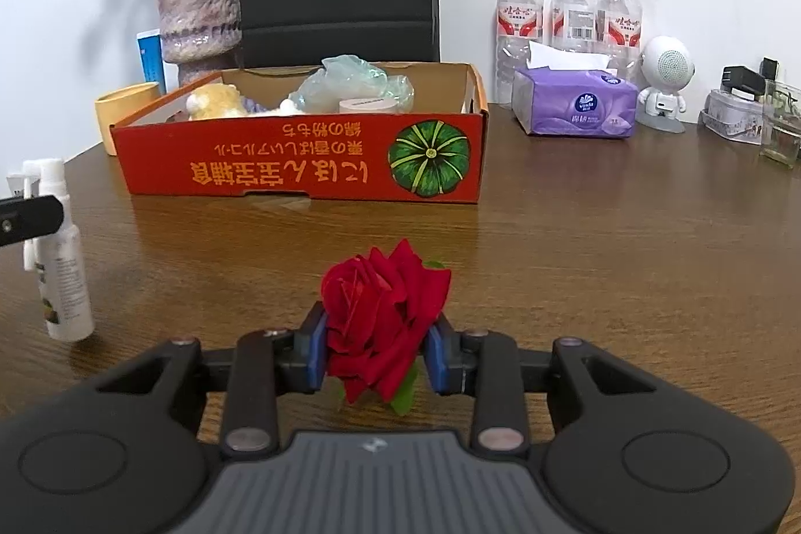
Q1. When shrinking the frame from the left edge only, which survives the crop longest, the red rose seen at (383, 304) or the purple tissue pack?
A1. The purple tissue pack.

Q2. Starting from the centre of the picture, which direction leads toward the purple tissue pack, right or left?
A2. Right.

